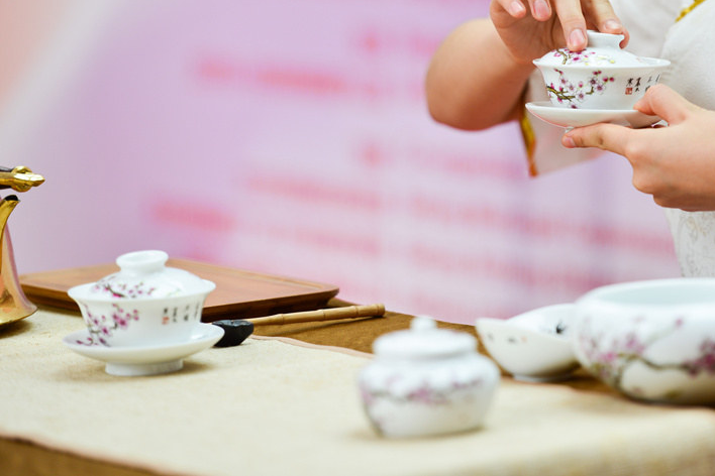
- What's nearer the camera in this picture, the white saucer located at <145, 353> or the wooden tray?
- the white saucer
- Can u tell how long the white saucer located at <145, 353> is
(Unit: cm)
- 10.5 cm
